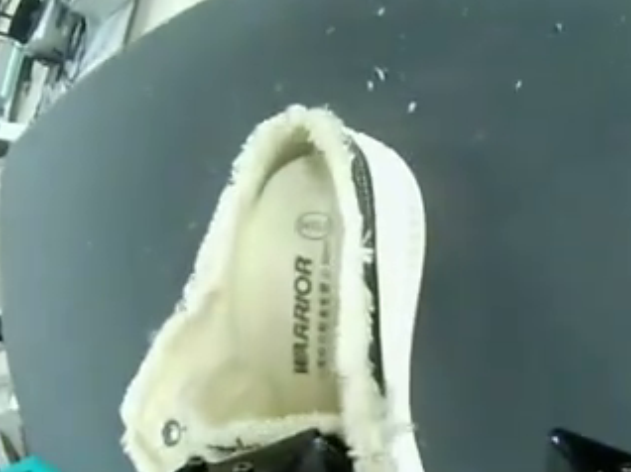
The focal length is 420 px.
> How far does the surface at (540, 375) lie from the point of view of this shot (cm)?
14.9
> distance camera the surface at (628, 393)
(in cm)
12.9
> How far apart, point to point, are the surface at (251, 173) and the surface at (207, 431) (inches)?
3.8
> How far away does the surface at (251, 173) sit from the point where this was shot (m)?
0.168
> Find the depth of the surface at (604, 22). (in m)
0.140
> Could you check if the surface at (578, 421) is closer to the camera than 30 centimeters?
yep
